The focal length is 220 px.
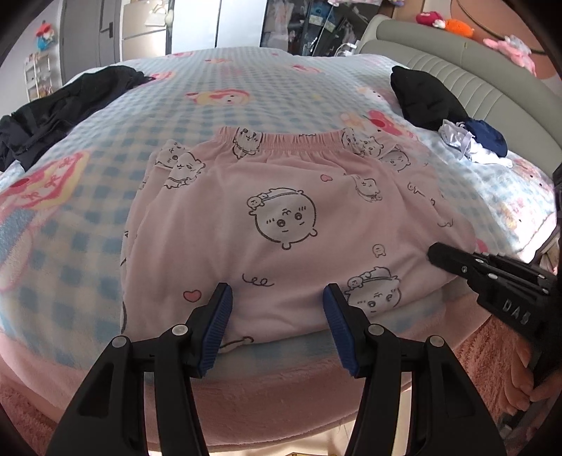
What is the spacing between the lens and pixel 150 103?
294 mm

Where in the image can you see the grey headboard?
(474,69)

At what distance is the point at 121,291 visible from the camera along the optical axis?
0.311 feet

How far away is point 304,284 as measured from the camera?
11.7 centimetres

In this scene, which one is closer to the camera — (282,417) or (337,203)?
(282,417)

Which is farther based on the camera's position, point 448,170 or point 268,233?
point 448,170

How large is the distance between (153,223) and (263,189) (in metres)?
0.070

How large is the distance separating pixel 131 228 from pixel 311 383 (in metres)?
0.137

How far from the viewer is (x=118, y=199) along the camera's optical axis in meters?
0.134

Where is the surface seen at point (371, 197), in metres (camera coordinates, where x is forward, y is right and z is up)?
(0.166, 0.079, 0.029)

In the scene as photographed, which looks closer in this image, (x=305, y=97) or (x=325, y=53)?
(x=305, y=97)

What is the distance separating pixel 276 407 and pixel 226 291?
0.063 m

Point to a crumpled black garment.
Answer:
(53,112)

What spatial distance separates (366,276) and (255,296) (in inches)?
2.75

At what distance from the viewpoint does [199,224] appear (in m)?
0.114

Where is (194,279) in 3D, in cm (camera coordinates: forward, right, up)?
(10.2, -4.1, -2.3)

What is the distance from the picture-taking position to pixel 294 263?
0.390 ft

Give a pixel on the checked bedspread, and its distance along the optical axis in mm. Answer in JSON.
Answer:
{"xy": [105, 197], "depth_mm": 132}

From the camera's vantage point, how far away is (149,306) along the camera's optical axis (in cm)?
9.0

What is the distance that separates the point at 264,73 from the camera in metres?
0.513
